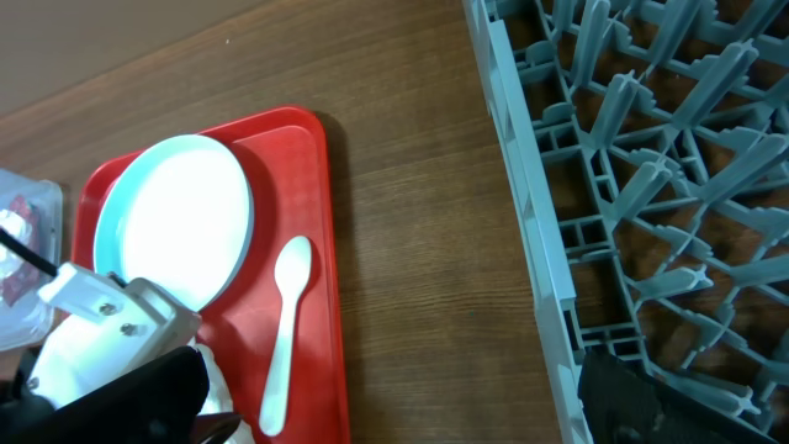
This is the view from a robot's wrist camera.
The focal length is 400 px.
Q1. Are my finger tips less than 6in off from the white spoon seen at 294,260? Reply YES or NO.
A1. NO

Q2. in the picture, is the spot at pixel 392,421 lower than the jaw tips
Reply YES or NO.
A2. YES

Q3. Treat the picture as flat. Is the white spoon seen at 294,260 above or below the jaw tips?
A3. above

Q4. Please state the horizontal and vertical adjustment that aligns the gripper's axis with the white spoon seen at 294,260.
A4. 3.2in left, then 3.9in down

